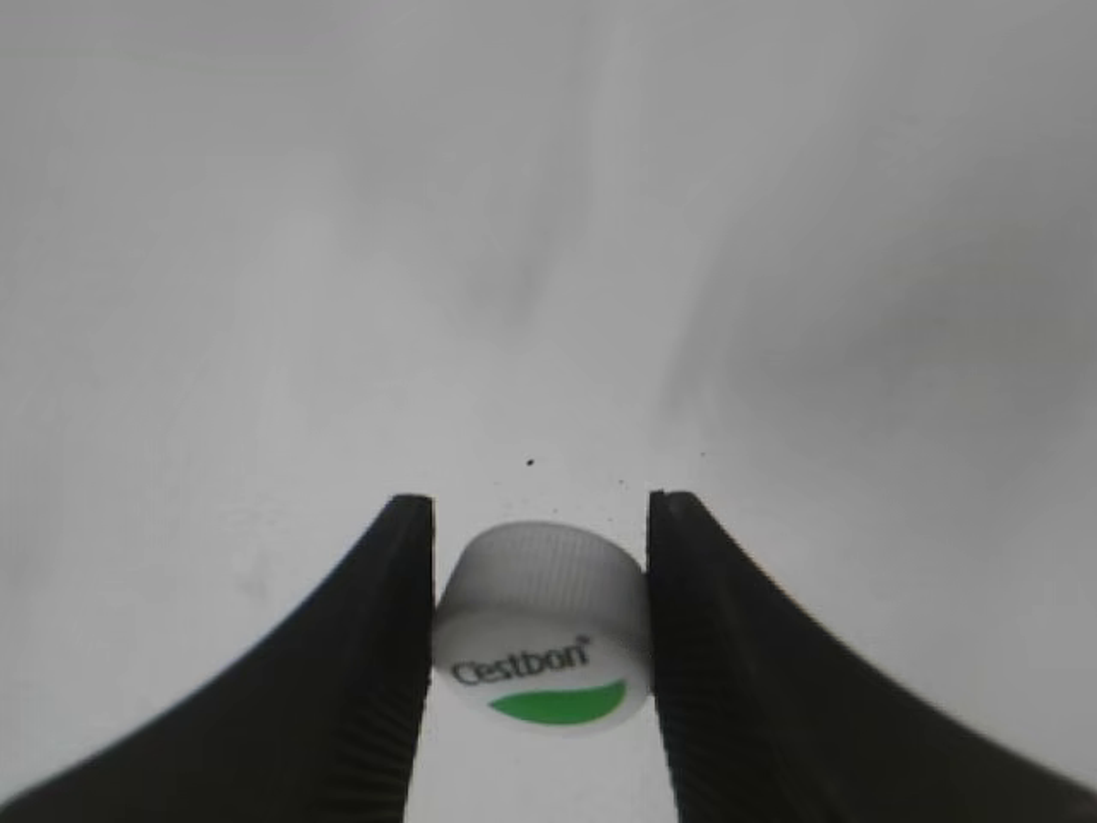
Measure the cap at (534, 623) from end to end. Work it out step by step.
Actual size ≈ 2.8 cm
Edge pixels: (436, 607), (650, 643)
Size in the image = √((650 - 436)² + (643 - 607)²) = 217 px
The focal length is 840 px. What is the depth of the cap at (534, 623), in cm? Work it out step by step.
Distance = focal length × actual size / size in the image = 840 × 2.8 / 217 = 10.8 cm
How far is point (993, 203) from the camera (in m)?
0.147
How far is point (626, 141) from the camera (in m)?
0.149
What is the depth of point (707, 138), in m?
0.148
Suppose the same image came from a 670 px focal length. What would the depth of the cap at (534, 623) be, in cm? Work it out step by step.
Distance = focal length × actual size / size in the image = 670 × 2.8 / 217 = 8.6 cm
